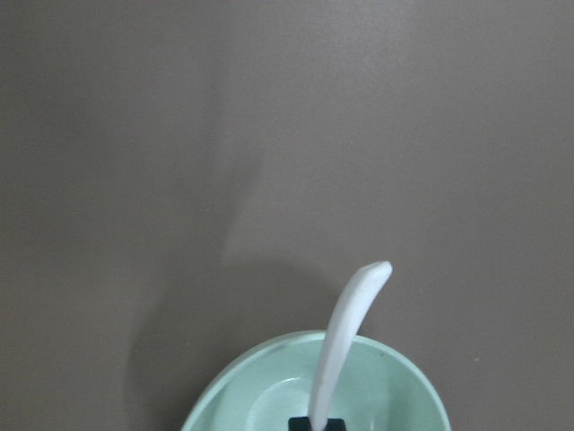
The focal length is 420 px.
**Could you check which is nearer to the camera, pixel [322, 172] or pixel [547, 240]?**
pixel [322, 172]

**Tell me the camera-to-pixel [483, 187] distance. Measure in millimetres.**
271 millimetres

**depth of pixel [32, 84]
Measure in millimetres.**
208 millimetres

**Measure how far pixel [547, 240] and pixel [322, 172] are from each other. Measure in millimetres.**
167 millimetres

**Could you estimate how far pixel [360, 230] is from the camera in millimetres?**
250 millimetres

